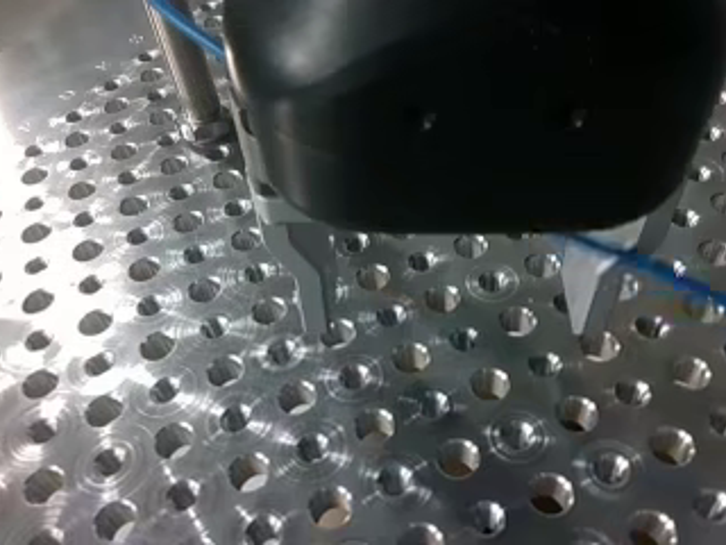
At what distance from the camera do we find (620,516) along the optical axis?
0.134 metres

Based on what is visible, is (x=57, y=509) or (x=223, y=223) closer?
(x=57, y=509)

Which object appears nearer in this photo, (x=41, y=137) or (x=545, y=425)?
(x=545, y=425)

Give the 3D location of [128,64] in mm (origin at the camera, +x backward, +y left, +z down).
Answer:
(-270, 89, -79)

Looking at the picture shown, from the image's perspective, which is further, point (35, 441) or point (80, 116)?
point (80, 116)

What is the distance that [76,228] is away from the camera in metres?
0.211

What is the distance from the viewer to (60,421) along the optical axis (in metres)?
0.165

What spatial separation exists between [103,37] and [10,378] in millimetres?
164

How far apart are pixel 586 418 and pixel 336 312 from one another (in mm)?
66

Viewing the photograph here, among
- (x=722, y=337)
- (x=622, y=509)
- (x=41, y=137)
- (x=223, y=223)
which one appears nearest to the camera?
(x=622, y=509)

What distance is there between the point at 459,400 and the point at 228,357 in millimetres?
58

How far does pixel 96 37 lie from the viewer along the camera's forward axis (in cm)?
28.6

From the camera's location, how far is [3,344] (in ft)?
0.601

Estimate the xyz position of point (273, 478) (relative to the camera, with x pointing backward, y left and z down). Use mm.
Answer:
(-148, 19, 44)

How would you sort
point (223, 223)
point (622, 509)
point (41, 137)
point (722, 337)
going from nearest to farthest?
point (622, 509) → point (722, 337) → point (223, 223) → point (41, 137)

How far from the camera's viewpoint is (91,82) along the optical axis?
0.264m

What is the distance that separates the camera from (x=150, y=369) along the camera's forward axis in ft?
0.565

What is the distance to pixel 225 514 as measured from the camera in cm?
14.4

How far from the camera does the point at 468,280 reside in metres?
0.179

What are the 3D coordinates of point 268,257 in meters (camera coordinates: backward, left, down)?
(-0.194, 0.026, -0.004)

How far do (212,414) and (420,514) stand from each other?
0.054 meters

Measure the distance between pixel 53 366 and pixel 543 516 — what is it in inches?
4.84

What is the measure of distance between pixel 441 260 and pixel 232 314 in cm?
5.7
